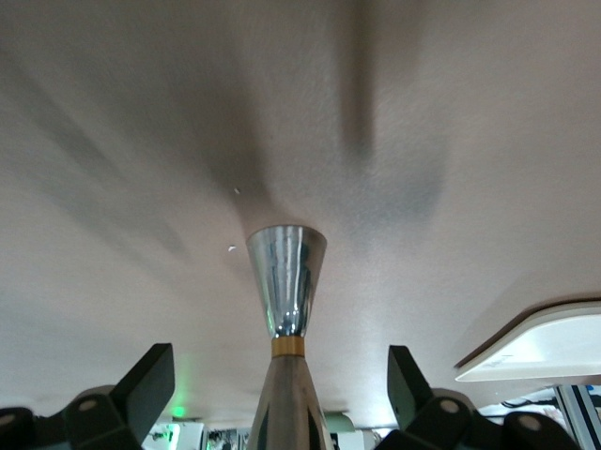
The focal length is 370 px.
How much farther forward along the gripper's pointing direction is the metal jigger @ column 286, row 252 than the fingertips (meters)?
0.010 m.
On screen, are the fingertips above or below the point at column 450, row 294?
Below.
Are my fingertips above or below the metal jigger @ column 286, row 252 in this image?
Below.
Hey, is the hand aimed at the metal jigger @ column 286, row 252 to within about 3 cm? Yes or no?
No.
